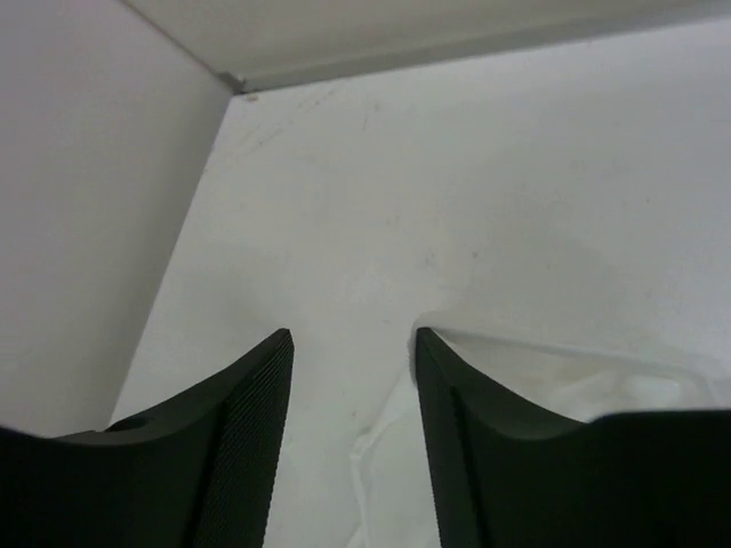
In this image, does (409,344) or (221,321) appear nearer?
(409,344)

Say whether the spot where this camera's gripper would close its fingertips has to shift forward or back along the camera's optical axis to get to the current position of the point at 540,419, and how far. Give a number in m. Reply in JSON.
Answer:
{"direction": "back", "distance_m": 0.076}

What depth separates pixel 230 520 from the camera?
0.272 feet

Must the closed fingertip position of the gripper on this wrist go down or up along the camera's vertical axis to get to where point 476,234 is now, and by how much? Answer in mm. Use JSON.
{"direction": "up", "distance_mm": 56}

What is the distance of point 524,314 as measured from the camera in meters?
0.337

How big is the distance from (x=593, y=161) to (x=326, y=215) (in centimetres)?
26.6

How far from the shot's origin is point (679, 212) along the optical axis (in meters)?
0.297

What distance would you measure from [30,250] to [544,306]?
2.043 feet

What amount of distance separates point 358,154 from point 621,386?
33.6cm

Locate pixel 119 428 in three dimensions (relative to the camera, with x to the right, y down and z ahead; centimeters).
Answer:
(-4.1, 2.5, 7.3)

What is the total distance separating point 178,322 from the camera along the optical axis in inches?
23.36

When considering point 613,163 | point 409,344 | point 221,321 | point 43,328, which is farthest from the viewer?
point 43,328

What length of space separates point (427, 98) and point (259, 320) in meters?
0.297

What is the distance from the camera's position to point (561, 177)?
351 mm

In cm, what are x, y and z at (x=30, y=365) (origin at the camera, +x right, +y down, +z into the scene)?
(-45.3, 11.8, 59.6)

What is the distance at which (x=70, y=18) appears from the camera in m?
0.574

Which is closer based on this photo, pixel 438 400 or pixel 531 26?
pixel 438 400

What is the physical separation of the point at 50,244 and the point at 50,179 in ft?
0.282

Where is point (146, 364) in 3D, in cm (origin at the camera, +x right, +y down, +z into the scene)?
(-30.1, 11.8, 60.9)

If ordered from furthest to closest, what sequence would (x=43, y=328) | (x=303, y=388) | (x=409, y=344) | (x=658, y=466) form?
(x=43, y=328) → (x=303, y=388) → (x=409, y=344) → (x=658, y=466)

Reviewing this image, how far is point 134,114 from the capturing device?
0.653 metres

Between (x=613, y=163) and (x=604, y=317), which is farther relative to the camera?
(x=613, y=163)

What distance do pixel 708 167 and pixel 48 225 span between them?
28.07 inches

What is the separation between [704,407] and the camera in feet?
0.857

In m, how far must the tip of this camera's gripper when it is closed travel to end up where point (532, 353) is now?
0.219

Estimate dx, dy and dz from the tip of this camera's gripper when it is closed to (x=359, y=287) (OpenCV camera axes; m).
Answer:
(-0.003, -0.011, 0.286)

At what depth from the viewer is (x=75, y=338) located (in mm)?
634
